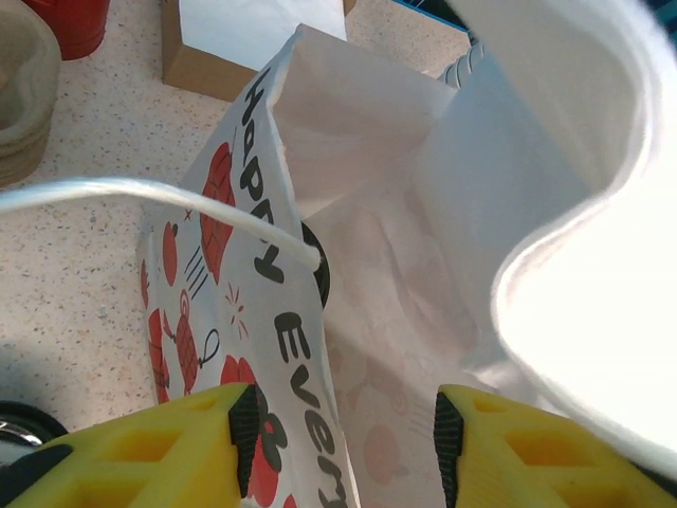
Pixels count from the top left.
Q: If you stretched a string from the surface at (x=274, y=219) straight to the surface at (x=400, y=60), how long would it be? No need to be exact.
A: approx. 574 millimeters
Q: how far away is the surface at (x=333, y=18) from the camera in this shot
No need to be exact.
A: approx. 470 millimeters
Q: Please report the distance between the lens and the surface at (x=397, y=409). No need to be exact.
A: approx. 272 millimeters
Q: The surface at (x=419, y=153) vs the surface at (x=529, y=415): is the first one nearer the camera?
A: no
Q: Is the surface at (x=67, y=333) less than 100 millimeters away from where the picture was taken?
A: no
Q: is the surface at (x=274, y=219) further away than 47 millimeters from cam
A: yes
Q: I want to know how far the surface at (x=400, y=60) is from the camera. No need to be exact.
A: approx. 606 millimeters
